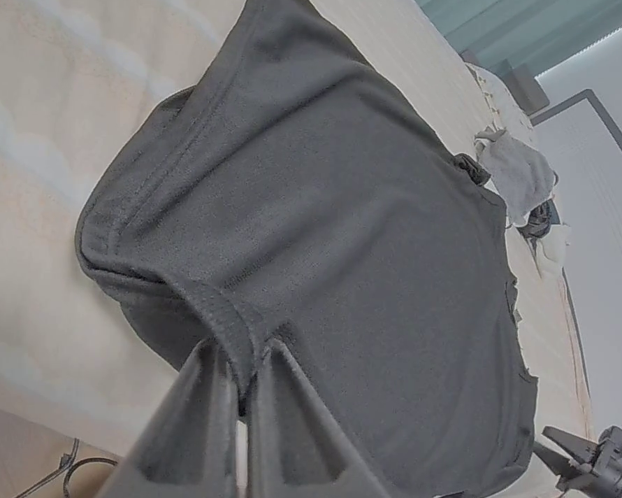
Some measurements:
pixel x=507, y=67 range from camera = 178.2 centimeters
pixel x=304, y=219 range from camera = 22.3 centimeters
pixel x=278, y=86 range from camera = 23.9 centimeters
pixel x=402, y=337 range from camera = 28.5 centimeters
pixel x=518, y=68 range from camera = 174.9 centimeters
